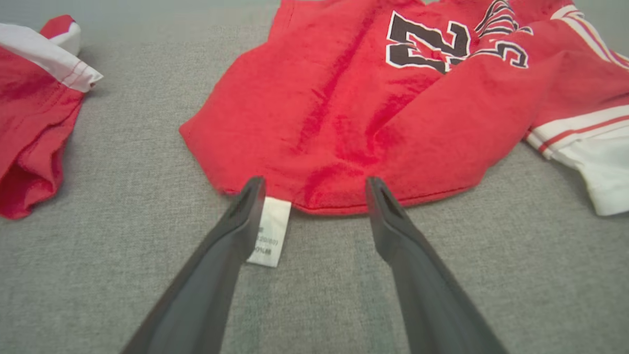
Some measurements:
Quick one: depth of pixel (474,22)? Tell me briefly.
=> From where the picture was taken, pixel (474,22) is about 25.7 centimetres away.
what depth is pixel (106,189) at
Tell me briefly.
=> Measured from the camera, pixel (106,189) is 14.2 centimetres away.
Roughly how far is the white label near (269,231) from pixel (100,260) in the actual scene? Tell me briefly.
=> The straight-line distance between the white label near (269,231) and pixel (100,260) is 8.7 centimetres.
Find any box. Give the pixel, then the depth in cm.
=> I can't find the box in this picture.
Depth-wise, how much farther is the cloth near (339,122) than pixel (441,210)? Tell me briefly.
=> Measured from the camera, the cloth near (339,122) sits behind pixel (441,210) by 2.8 centimetres.
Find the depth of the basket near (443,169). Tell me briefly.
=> I can't see the basket here.
